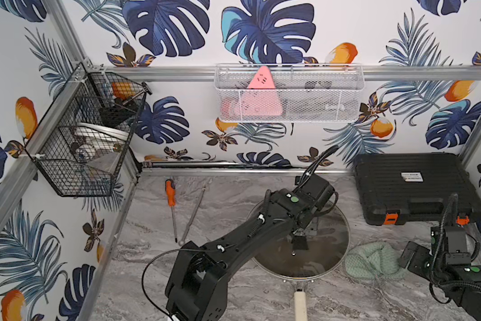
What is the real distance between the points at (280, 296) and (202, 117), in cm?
62.1
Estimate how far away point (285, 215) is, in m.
0.634
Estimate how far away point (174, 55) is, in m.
0.923
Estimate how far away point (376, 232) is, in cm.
107.4
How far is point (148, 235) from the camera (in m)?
1.074
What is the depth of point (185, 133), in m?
1.154
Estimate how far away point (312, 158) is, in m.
1.257
